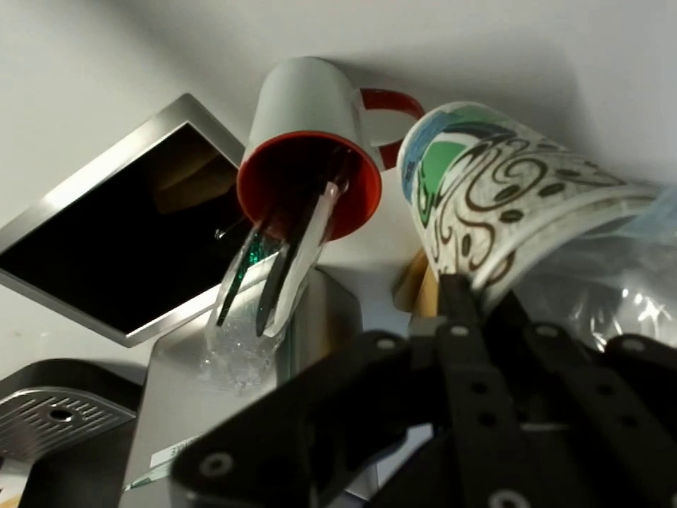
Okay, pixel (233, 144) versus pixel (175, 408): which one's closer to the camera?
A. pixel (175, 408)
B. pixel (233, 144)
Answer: B
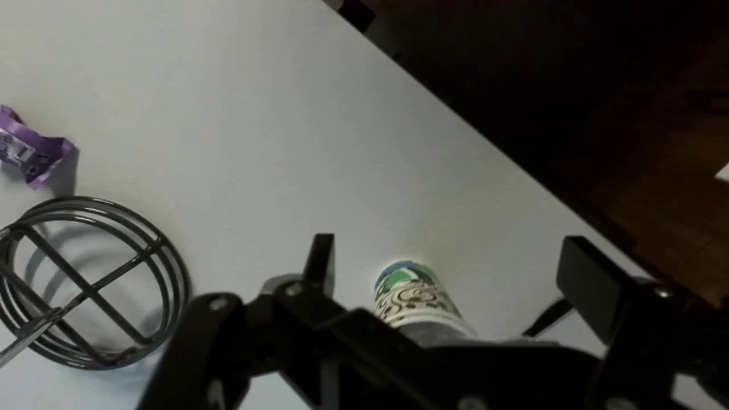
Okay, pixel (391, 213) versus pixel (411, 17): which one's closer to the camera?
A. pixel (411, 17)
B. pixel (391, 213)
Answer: B
